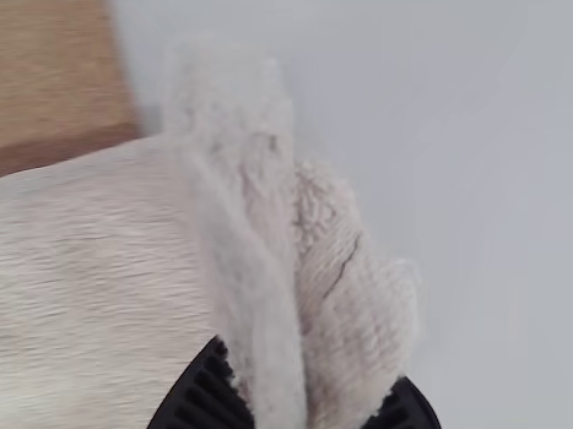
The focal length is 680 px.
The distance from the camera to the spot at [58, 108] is 0.178 metres.
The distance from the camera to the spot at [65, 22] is 0.180 metres.
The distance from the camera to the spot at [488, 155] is 0.214 metres.
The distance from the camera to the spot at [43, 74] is 0.177 metres.
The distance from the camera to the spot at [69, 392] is 0.184 metres.
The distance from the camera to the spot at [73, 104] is 0.179 metres.
